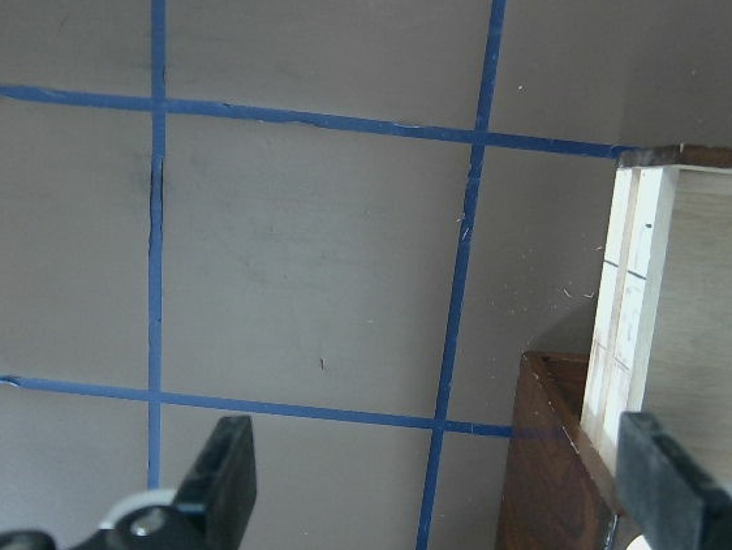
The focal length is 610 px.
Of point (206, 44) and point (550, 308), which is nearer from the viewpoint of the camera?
point (206, 44)

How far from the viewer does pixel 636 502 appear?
12.9 centimetres

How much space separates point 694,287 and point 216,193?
1.099 feet

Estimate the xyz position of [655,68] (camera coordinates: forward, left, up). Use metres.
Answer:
(0.429, -0.209, 0.149)

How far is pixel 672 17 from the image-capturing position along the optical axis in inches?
16.53

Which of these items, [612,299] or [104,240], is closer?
[612,299]

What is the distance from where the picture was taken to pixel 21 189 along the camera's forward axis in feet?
1.556

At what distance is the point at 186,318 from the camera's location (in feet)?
1.619

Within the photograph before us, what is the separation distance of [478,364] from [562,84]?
0.224m

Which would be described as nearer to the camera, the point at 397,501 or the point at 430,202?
the point at 430,202

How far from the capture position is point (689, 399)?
35.9 centimetres

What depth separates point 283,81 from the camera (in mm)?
444

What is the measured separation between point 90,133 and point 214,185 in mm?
98

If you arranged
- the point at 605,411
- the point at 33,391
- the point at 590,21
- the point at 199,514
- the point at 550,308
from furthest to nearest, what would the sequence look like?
the point at 33,391 → the point at 550,308 → the point at 590,21 → the point at 605,411 → the point at 199,514

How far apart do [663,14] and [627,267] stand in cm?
21.7

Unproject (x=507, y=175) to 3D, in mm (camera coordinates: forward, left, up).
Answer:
(452, -106, 75)

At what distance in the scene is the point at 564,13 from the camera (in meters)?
0.423

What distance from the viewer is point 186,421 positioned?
1.693ft

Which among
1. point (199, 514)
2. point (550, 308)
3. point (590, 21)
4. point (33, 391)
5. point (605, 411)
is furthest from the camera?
point (33, 391)

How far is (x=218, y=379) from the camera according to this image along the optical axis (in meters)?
0.505

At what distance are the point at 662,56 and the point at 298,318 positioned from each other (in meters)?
0.333

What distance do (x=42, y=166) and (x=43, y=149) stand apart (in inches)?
0.51

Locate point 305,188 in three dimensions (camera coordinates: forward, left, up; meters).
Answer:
(0.463, 0.046, 0.066)
